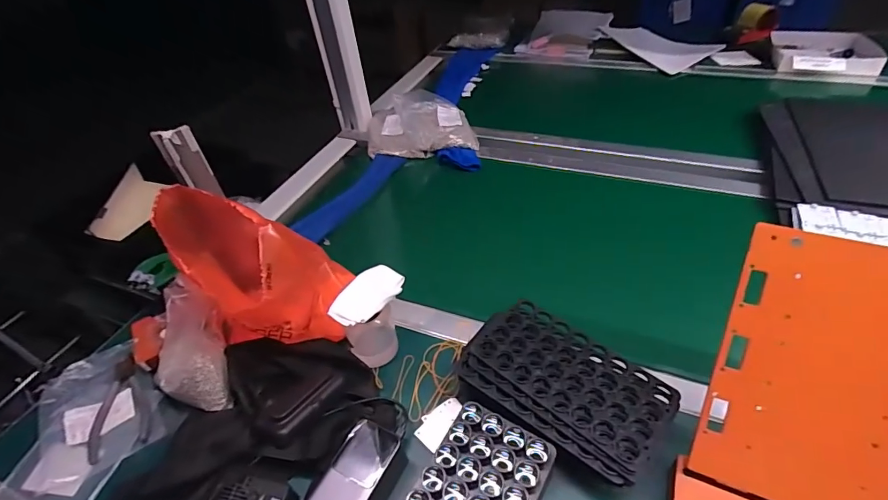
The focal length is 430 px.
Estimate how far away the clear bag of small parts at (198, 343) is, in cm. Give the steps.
Endpoints: (180, 275), (196, 408)
True size ≈ 16.2 cm
Size in pixels = √((196 - 180)² + (408 - 275)²) = 134 px
Distance from the camera = focal length · true size / size in pixels = 430 · 16.2 / 134 = 52.0 cm
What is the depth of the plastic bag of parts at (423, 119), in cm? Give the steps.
Endpoints: (367, 141), (478, 142)
True size ≈ 25.2 cm
Size in pixels = √((478 - 367)² + (142 - 141)²) = 111 px
Distance from the camera = focal length · true size / size in pixels = 430 · 25.2 / 111 = 97.6 cm
